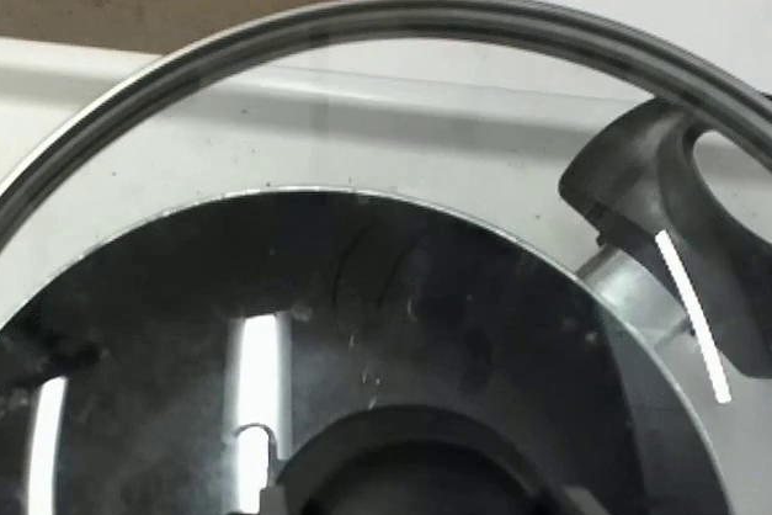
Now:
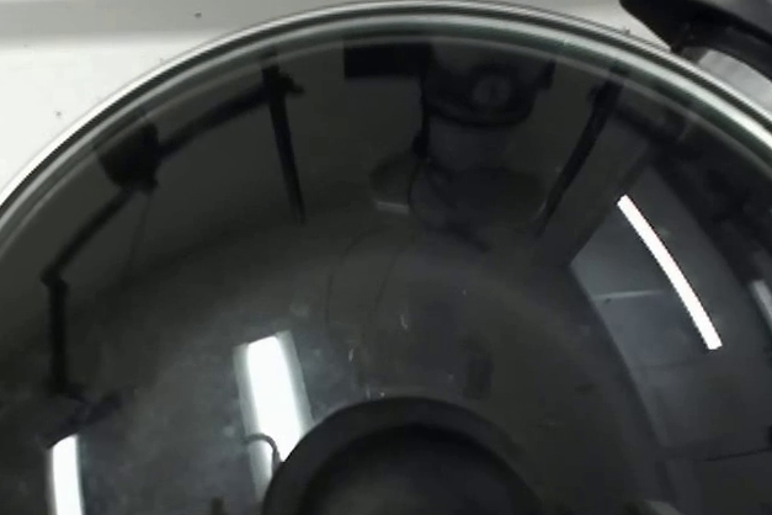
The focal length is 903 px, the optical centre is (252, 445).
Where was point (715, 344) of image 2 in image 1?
hidden
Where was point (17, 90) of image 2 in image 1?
hidden
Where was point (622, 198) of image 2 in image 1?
hidden
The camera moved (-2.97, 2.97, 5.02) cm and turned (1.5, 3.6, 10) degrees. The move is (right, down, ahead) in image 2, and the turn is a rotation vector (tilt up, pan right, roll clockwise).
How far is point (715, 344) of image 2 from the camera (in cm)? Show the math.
In image 1: hidden, so can't triangulate
Depth ≈ 23.4 cm
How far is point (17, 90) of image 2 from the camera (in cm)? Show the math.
In image 1: hidden, so can't triangulate
Depth ≈ 32.8 cm
